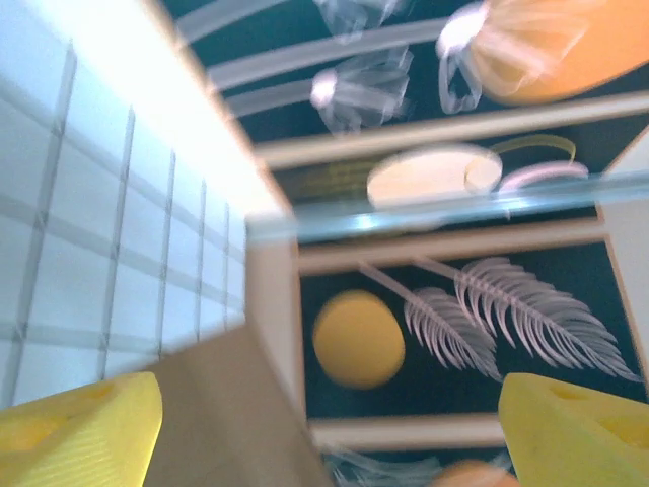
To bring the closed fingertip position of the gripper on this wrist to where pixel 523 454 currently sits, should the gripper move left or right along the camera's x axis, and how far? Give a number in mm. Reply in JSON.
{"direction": "right", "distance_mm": 41}

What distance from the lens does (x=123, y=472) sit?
7.8 centimetres

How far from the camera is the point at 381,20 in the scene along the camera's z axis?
413 millimetres

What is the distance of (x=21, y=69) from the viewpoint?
35.7 centimetres

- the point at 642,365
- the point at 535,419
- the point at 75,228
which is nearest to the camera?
the point at 535,419

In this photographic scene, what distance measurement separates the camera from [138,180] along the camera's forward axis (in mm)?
512

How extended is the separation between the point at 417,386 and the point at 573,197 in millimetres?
490

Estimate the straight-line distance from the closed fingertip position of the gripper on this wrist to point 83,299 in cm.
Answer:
39.3

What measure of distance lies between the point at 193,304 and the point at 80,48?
1.192 ft

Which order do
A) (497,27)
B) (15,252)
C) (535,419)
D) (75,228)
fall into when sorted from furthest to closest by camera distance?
(497,27), (75,228), (15,252), (535,419)

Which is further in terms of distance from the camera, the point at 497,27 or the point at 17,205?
the point at 497,27

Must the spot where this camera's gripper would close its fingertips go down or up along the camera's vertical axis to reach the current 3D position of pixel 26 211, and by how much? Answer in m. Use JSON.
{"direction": "up", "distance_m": 0.064}

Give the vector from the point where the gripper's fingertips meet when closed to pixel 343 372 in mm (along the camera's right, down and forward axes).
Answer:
(39, 217, 701)

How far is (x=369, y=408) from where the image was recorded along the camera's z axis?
2.513 feet

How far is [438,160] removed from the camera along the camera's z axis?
69.1 cm

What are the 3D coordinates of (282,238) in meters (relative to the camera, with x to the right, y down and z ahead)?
(-0.090, -0.015, 0.902)

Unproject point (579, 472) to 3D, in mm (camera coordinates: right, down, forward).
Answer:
(43, 38, 66)

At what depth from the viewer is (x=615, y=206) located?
0.782 meters

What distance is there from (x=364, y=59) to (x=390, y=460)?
2.198 ft

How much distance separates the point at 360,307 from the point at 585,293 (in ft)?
1.402

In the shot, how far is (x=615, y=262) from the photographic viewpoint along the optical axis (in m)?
0.754

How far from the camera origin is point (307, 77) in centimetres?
48.6

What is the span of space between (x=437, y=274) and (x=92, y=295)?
0.626m

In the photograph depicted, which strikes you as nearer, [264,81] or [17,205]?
[17,205]

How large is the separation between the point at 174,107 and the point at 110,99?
78mm

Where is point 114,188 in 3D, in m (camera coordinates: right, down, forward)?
(-0.243, -0.067, 0.464)

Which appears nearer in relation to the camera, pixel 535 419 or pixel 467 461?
pixel 535 419
